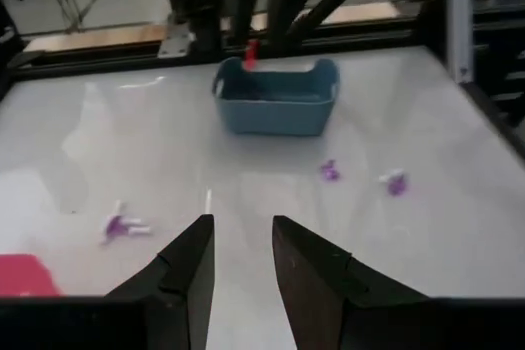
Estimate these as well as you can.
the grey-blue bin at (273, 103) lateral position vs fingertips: Right 5.6 centimetres.
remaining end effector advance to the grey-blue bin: 28.2 centimetres.
